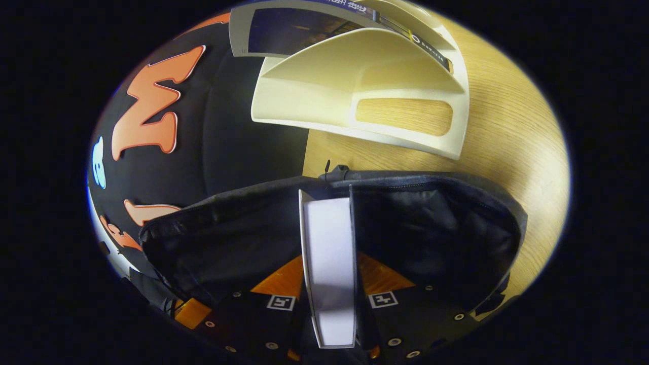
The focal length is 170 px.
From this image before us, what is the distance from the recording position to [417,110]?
0.170 metres

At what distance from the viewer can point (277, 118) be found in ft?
0.722

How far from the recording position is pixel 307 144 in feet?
1.664

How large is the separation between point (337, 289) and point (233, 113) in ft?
1.479

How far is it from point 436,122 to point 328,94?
19.3 centimetres

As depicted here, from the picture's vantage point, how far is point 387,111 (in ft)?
0.705

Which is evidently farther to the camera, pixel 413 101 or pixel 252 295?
pixel 413 101

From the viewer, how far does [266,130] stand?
417 millimetres

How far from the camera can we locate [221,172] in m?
0.388

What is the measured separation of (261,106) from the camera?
0.204m

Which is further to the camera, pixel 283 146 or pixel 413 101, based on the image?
pixel 283 146

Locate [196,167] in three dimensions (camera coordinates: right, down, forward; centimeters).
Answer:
(-34.5, -5.8, 33.1)

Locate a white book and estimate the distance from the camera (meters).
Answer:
[329, 253], 0.102 meters

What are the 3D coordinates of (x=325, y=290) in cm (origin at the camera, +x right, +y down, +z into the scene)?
(0.0, 8.1, 9.0)

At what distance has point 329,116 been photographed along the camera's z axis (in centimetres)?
26.4

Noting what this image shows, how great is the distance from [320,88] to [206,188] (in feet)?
1.342

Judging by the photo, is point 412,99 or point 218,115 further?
point 218,115

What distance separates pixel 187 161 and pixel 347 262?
45.0 centimetres
